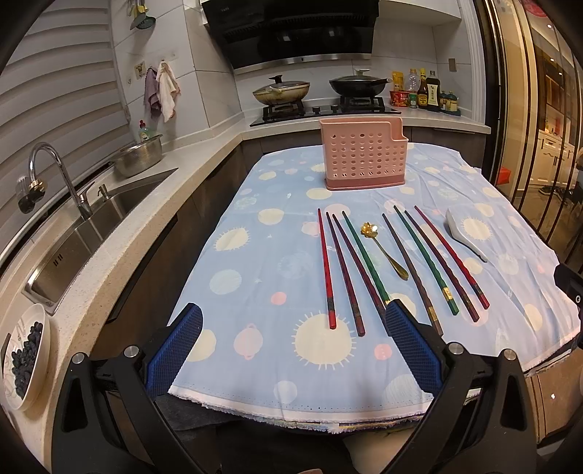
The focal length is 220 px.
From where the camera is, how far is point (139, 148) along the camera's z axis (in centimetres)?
72.2

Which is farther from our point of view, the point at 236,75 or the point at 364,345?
the point at 236,75

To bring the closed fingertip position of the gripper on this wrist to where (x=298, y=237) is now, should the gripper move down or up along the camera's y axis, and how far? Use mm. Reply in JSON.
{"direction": "up", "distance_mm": 33}

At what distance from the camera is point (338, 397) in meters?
0.167

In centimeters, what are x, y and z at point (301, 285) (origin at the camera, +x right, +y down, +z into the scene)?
(1.2, 6.2, 28.5)

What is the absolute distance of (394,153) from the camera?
0.417 metres

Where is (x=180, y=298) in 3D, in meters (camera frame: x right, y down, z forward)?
(-0.166, 0.091, 0.296)

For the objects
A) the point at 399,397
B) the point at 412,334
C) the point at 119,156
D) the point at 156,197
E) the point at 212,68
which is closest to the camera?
the point at 412,334

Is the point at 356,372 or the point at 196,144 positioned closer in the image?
the point at 356,372

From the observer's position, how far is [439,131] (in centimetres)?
83.1

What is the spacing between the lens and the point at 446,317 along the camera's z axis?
0.676 ft

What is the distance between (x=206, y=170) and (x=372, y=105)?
0.944 m

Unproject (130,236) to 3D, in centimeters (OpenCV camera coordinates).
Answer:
(-30.1, -0.2, 34.2)

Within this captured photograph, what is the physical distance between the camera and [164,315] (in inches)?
15.99

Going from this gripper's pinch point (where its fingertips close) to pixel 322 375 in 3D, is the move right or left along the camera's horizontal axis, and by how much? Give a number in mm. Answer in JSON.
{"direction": "right", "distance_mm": 30}

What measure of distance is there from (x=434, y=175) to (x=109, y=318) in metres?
0.742

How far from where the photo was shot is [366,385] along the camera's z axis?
0.172 m

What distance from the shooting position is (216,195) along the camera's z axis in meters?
0.712

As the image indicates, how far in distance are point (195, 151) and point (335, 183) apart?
62.2 cm

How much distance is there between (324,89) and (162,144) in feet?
3.461

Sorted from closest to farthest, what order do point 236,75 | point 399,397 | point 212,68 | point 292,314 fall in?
point 399,397 < point 292,314 < point 212,68 < point 236,75

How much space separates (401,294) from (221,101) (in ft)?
4.103

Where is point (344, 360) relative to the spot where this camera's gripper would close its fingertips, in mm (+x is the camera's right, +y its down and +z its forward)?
(53, 90, 67)

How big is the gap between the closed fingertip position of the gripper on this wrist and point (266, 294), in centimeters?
15.8

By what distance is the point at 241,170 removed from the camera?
96.4cm

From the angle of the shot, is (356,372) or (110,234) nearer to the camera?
(356,372)

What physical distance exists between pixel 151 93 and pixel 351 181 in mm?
995
